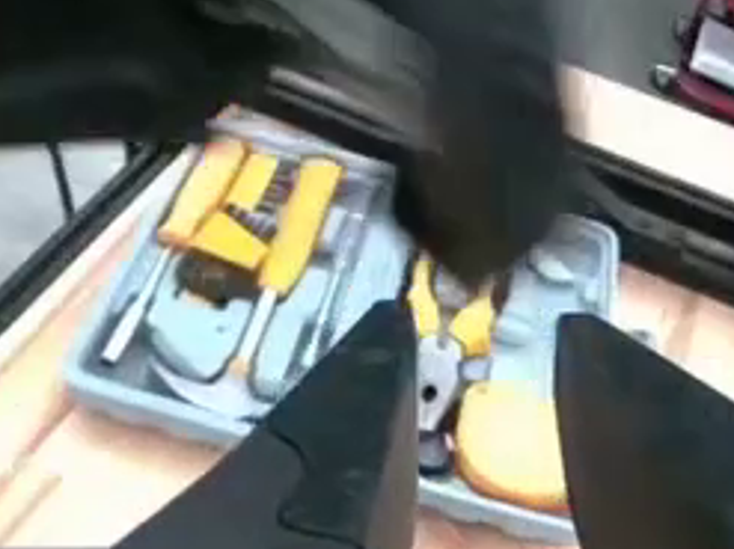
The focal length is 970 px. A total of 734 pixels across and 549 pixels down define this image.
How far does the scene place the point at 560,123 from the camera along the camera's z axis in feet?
0.32

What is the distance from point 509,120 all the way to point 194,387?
1.191ft

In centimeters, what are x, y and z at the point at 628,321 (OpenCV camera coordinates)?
(14.6, 2.6, 53.6)

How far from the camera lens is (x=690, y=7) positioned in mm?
2155

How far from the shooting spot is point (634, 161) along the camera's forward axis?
608mm

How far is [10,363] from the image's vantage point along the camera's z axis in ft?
1.50

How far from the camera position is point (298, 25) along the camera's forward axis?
121mm

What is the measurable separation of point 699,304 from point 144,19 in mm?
480

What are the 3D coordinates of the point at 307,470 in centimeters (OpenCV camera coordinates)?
(-0.4, 1.3, 6.9)

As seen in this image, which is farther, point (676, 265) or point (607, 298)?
point (676, 265)

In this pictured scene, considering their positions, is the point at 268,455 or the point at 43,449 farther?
the point at 43,449

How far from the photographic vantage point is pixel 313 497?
0.215 ft

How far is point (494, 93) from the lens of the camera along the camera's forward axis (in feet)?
0.30

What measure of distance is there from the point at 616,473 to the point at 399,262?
0.42m

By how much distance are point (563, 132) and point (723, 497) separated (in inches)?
1.79

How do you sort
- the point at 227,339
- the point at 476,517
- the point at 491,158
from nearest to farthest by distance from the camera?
the point at 491,158 < the point at 476,517 < the point at 227,339

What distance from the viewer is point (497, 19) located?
0.09 m

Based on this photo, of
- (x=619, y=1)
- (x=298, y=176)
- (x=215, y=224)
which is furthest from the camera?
(x=619, y=1)

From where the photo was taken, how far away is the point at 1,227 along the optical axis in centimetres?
148.7

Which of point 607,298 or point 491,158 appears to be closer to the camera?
point 491,158

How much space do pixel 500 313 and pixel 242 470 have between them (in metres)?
0.44

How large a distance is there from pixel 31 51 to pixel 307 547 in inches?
4.18

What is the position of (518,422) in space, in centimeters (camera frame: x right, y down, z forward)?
(7.0, 6.7, 44.6)
